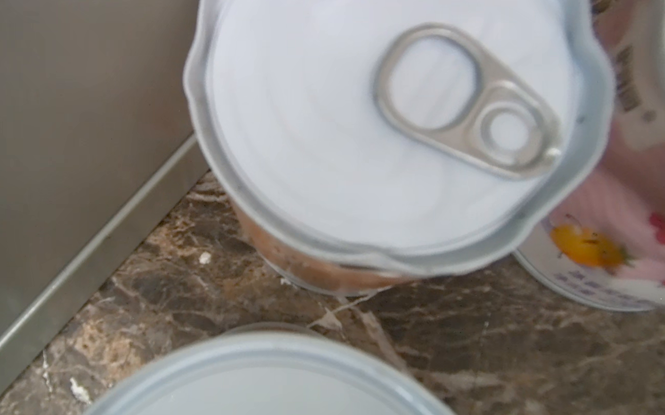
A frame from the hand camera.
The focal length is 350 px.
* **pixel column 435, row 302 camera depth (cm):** 11.8
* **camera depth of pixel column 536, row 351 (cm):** 11.8
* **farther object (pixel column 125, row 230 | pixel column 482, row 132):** pixel column 125, row 230
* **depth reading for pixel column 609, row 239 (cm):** 9.5
